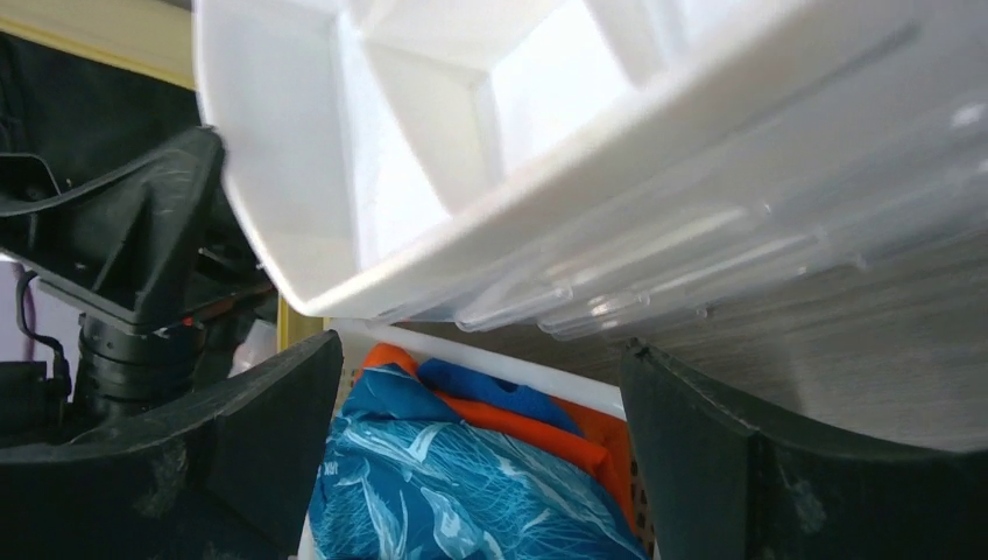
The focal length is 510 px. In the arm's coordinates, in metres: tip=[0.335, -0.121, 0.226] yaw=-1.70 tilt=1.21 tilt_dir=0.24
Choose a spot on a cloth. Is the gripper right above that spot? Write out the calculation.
Cloth: pixel (464, 384)
Spot straight below the gripper: (729, 362)
Error right in the image ≈ -0.121 m
Error up in the image ≈ -0.012 m
Image right, in the arm's axes = (cos(yaw), sin(yaw)) = (cos(-1.70), sin(-1.70)) = (-0.129, -0.992)
Image up, in the arm's axes = (-sin(yaw), cos(yaw)) = (0.992, -0.129)
Move = error right · image right + error up · image up = -0.121 · (-0.129, -0.992) + (-0.012) · (0.992, -0.129) = (0.004, 0.122) m
Target = tip + move = (0.335, -0.121) + (0.004, 0.122) = (0.339, 0.001) m
Distance to move = √(0.004² + 0.122²) = 0.122 m
Lined up (within 0.02 m)? 0.122 ≥ 0.02, so no
